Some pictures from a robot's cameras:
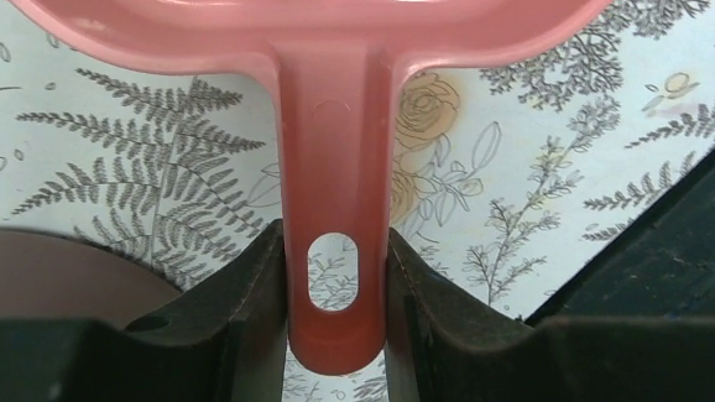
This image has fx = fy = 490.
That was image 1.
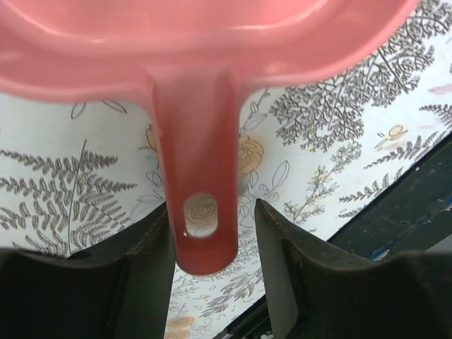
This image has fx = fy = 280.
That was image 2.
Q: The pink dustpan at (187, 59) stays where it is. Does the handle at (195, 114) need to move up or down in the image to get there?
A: Up.
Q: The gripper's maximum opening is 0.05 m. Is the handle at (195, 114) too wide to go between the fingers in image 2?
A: No.
